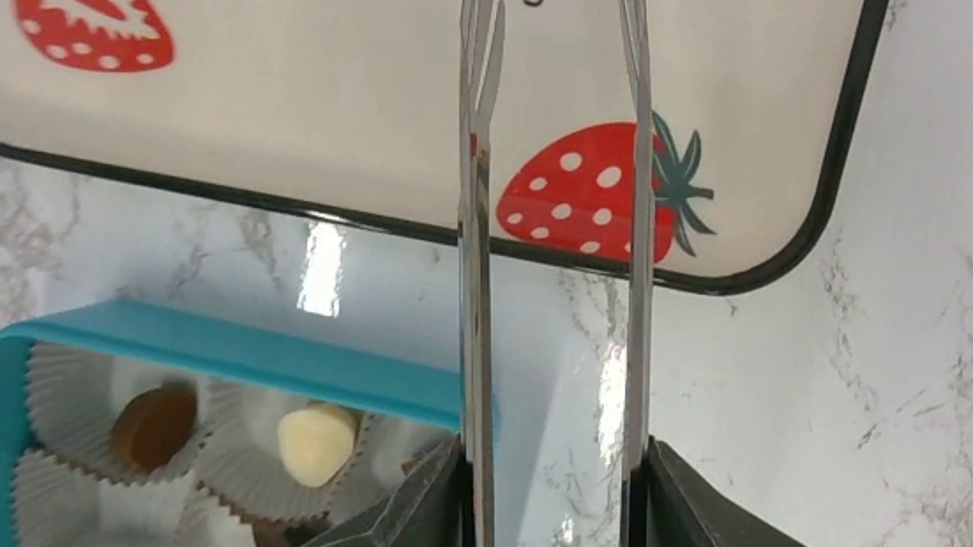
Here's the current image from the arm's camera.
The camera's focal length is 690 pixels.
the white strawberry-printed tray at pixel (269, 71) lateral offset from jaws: Left 4.3 inches
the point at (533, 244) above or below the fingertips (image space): Above
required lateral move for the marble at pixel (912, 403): Right
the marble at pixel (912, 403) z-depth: 12.0 inches
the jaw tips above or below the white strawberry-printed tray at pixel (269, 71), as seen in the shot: Below
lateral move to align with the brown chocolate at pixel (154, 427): Left 6.3 inches
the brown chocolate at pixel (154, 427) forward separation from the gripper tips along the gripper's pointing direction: 3.1 inches
